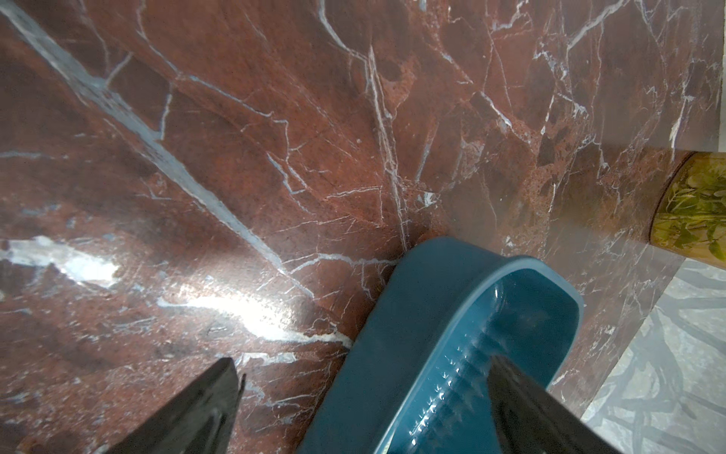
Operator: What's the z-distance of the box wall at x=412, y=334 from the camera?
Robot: 142 millimeters.
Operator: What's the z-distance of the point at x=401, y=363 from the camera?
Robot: 139 millimeters.
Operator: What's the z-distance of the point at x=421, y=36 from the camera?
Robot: 138 millimeters.
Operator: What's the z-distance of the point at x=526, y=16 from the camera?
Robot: 165 millimeters.
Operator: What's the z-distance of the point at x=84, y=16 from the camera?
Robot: 84 millimeters.
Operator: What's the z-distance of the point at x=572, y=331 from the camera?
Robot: 197 millimeters.
